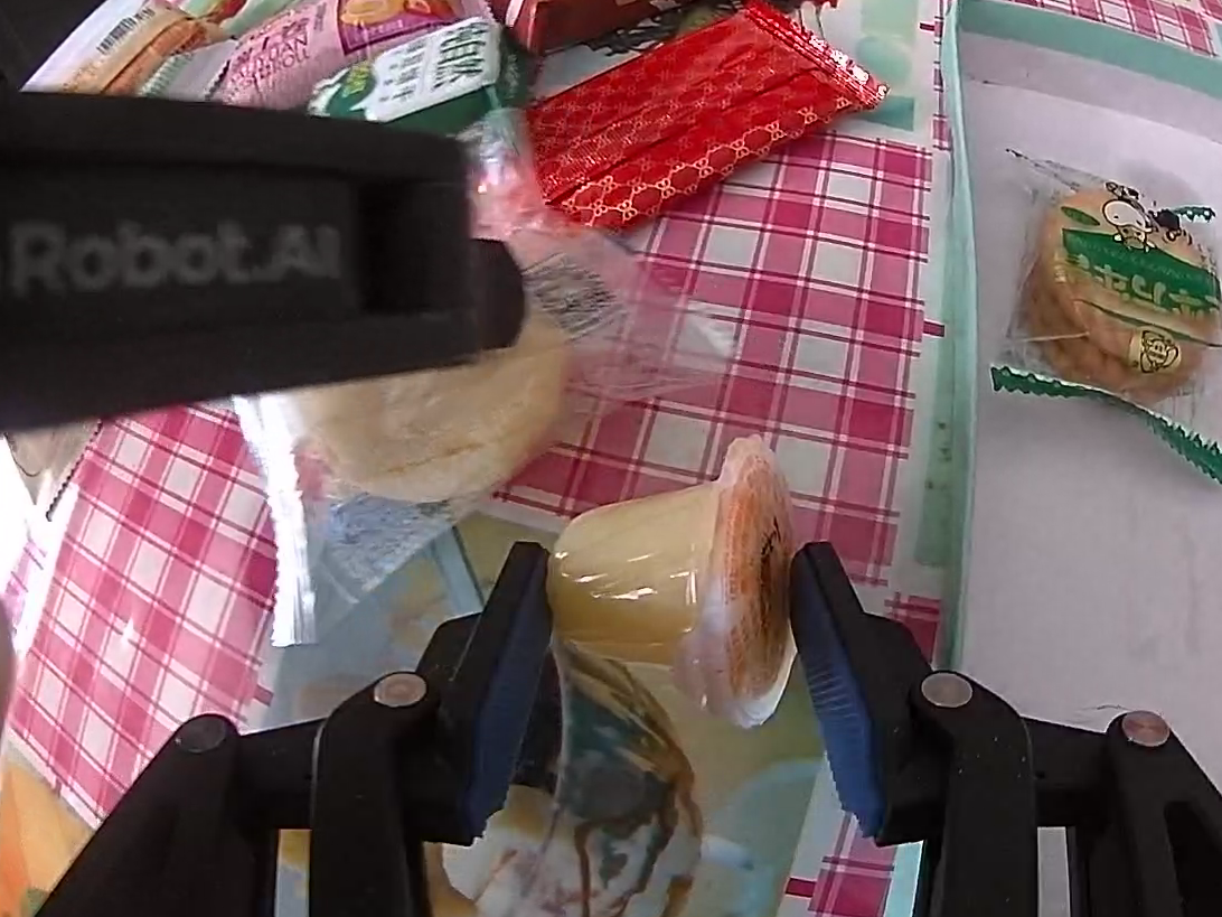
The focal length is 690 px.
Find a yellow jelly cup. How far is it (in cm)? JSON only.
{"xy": [654, 588], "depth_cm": 10.0}
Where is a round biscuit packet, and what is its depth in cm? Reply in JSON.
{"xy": [1116, 296], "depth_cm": 12.4}
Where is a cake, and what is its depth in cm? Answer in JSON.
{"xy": [451, 418], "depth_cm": 11.8}
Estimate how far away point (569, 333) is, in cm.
12.1
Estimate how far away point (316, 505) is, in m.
0.124
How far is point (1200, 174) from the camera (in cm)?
16.4
